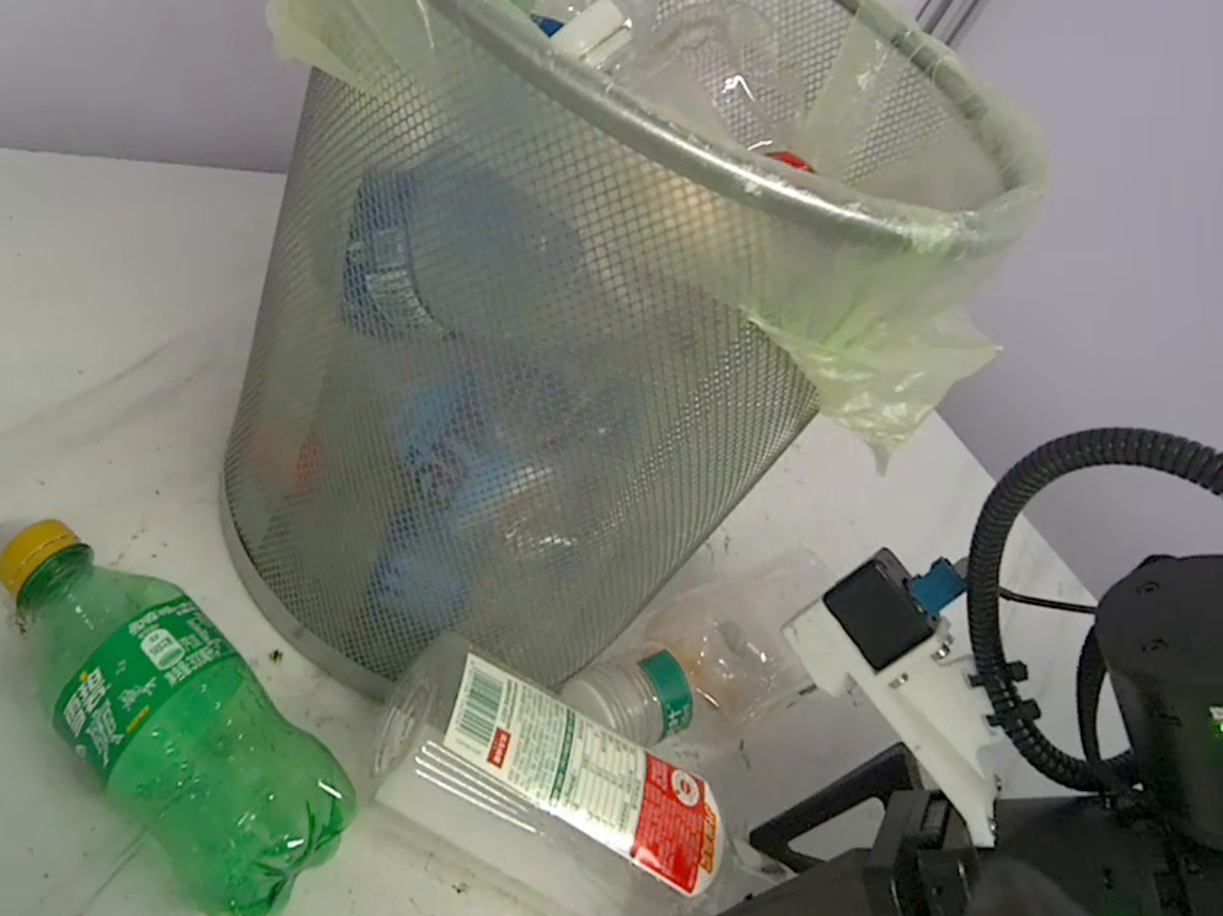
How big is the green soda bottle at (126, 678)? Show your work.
True size ≈ 15.9 cm
Edge pixels: (7, 546), (301, 870)
Size in pixels = √((301 − 7)² + (870 − 546)²) = 438 px
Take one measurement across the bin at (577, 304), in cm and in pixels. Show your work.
True size ≈ 23.4 cm
Edge pixels: (275, 233), (971, 286)
Size in pixels = √((971 − 275)² + (286 − 233)²) = 698 px
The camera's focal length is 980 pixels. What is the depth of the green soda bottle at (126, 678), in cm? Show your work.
Depth = focal length × true size ÷ size in pixels = 980 × 15.9 ÷ 438 = 35.6 cm
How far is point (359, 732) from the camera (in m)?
0.419
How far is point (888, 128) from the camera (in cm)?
41.2
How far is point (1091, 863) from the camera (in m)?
0.308
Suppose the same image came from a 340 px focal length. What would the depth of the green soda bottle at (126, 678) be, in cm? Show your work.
Depth = focal length × true size ÷ size in pixels = 340 × 15.9 ÷ 438 = 12.3 cm
